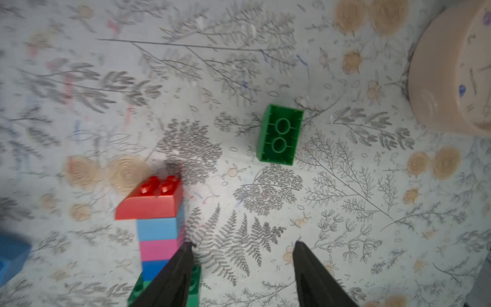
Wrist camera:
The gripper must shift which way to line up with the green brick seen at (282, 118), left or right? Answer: Right.
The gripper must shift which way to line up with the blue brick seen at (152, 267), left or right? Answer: Left.
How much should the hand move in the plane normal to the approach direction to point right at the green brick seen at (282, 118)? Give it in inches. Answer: 1.3 in right, 1.8 in up.
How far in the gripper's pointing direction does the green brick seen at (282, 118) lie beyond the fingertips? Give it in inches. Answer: 3.3 in.
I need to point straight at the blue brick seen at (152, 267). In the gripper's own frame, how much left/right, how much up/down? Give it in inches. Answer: 3.2 in left, 2.6 in down.
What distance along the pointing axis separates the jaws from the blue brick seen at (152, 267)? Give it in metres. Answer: 0.031 m.
